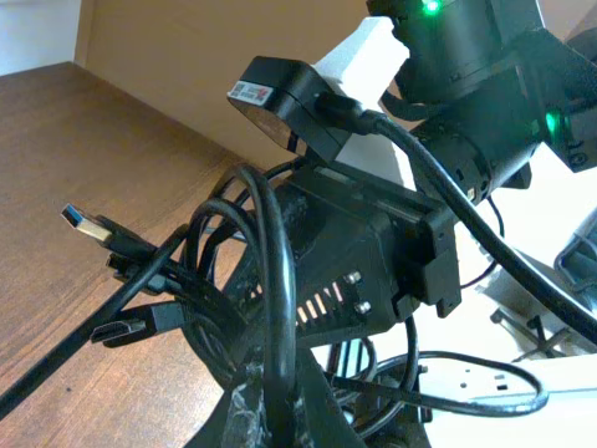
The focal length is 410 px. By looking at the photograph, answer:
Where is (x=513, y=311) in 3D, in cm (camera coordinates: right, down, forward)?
(145.8, 59.7, 277.3)

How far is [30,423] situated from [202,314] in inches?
11.96

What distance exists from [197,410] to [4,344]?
0.208 meters

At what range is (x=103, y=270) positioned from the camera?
515 millimetres

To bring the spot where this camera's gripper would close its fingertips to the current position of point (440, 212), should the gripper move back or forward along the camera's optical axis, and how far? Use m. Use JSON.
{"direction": "forward", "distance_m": 0.069}

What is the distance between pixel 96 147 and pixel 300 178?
0.617 metres

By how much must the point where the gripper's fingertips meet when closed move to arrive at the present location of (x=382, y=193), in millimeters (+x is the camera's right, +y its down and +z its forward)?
(41, -47, 85)

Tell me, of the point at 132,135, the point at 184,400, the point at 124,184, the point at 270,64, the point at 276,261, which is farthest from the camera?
the point at 132,135

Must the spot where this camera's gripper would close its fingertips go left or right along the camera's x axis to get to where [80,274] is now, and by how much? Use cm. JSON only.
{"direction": "left", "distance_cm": 26.9}

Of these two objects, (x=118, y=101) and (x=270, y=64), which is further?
(x=118, y=101)

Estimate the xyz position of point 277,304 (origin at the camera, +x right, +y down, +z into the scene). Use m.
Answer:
(-0.004, 0.017, 0.084)

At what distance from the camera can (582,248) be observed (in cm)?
230.8

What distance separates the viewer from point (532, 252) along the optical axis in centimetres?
264.7

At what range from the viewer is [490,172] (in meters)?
0.216

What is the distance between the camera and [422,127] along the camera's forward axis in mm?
220

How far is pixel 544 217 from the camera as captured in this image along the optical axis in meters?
2.541

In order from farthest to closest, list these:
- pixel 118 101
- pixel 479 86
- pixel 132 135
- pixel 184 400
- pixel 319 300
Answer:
pixel 118 101, pixel 132 135, pixel 184 400, pixel 479 86, pixel 319 300

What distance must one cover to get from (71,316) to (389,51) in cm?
43.9

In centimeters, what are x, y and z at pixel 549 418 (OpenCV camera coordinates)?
(19.2, 14.9, 31.1)

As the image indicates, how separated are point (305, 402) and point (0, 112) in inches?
31.28

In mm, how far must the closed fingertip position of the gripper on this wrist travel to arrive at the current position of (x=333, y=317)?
94

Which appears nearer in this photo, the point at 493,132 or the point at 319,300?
the point at 319,300

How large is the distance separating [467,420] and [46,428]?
0.372 m

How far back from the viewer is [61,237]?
1.715ft

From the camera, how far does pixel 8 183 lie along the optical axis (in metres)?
0.547

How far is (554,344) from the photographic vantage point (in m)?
2.558
